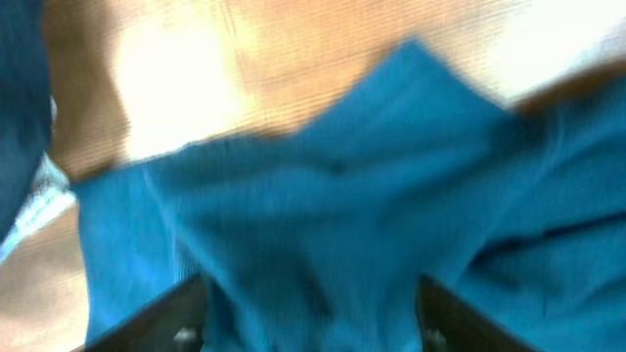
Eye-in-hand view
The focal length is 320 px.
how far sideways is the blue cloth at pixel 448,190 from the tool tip Something like 8.1 centimeters to the right.
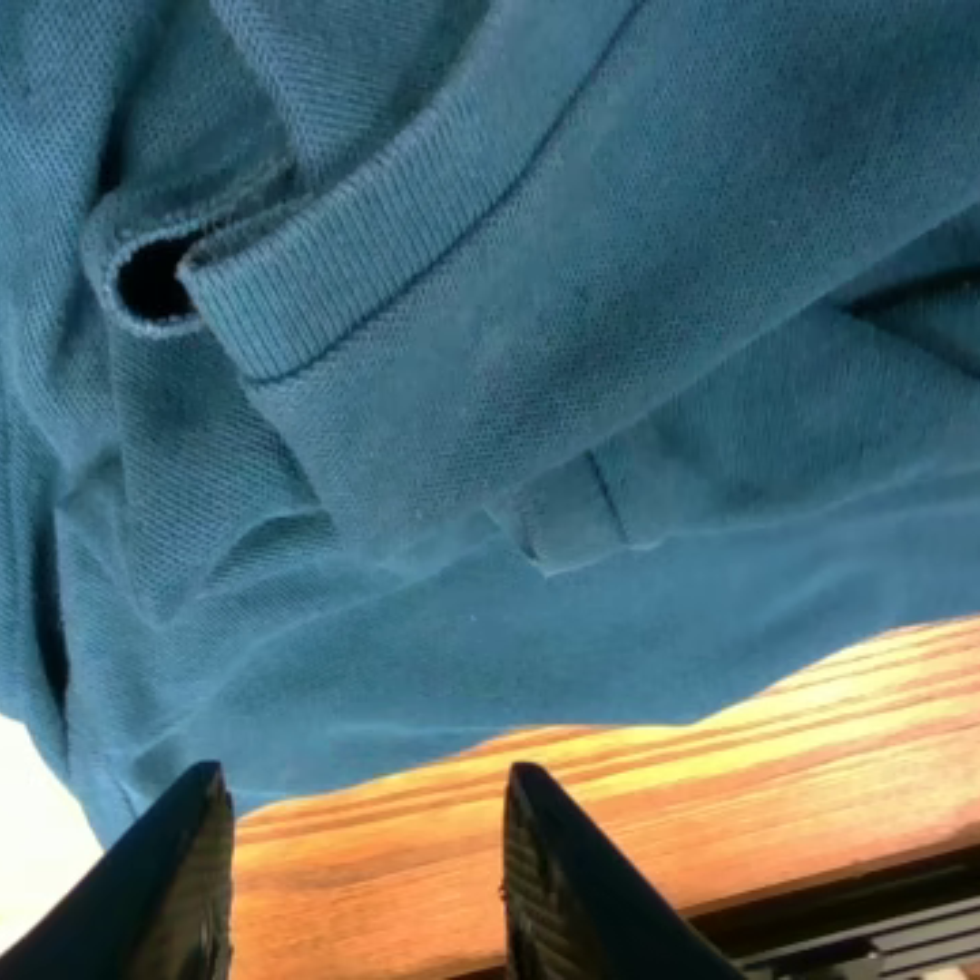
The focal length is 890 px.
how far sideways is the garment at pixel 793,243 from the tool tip Something like 7.6 centimeters to the right.
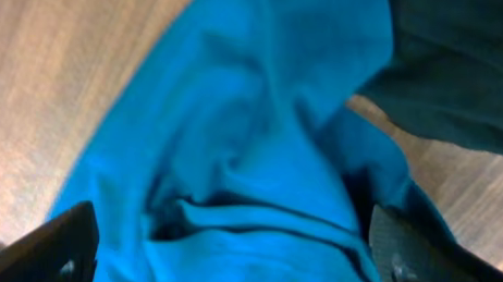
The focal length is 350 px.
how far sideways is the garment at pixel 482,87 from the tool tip Something like 11.2 centimeters to the right.
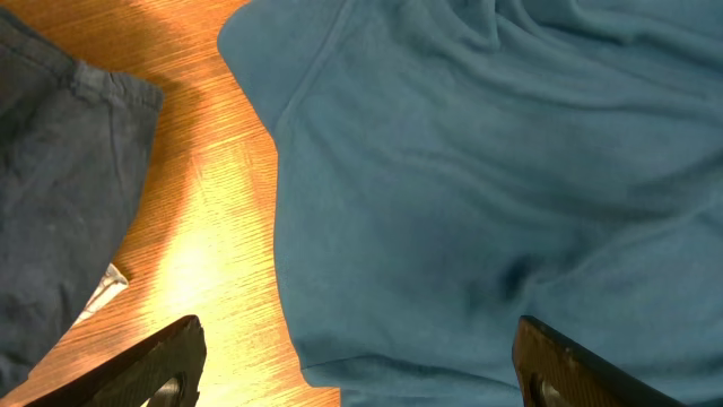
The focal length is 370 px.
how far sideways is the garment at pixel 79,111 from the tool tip Something like 15.2 centimeters to the left.
